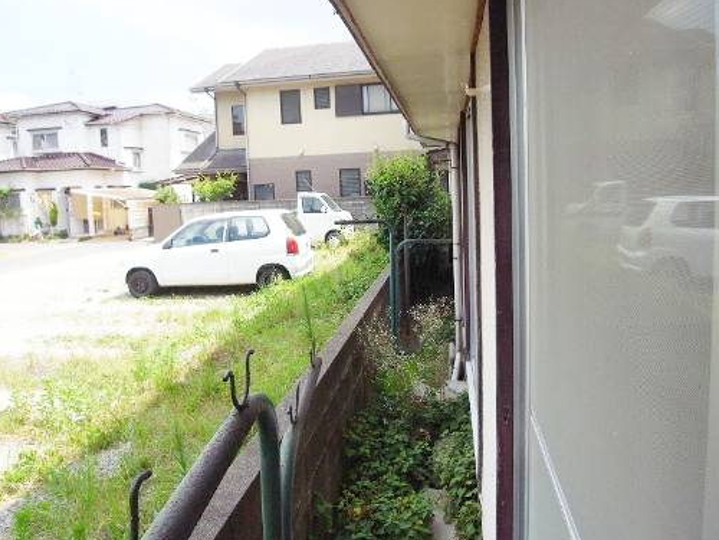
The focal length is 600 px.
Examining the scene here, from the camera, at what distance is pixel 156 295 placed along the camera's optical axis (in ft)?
32.9

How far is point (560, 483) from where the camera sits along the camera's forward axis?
1102 mm

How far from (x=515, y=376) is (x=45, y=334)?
7014mm

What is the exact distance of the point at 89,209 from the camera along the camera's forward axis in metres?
26.6

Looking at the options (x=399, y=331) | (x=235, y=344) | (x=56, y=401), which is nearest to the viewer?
(x=56, y=401)

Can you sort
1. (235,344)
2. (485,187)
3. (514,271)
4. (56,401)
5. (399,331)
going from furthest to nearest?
(399,331), (235,344), (56,401), (485,187), (514,271)

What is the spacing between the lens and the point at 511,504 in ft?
5.82

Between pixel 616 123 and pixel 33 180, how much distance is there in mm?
31390

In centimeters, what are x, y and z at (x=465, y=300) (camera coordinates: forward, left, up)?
(542, -96, -27)

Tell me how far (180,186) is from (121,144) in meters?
10.3

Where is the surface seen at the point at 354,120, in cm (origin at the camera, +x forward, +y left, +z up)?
(1964, 16, 492)

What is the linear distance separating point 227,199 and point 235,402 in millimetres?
20002

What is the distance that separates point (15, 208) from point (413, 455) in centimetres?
2797

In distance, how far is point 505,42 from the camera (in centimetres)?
172

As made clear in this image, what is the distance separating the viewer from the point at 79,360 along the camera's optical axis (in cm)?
588

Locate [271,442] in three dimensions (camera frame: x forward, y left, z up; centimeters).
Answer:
(155, 22, -44)

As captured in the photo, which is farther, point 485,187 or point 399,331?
point 399,331

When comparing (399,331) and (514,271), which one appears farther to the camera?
(399,331)

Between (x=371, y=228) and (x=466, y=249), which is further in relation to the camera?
(x=371, y=228)

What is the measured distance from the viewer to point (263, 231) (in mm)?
9712

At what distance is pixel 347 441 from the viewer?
12.9 feet

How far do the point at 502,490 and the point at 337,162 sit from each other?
18755 millimetres

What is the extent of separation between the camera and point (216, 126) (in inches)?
873
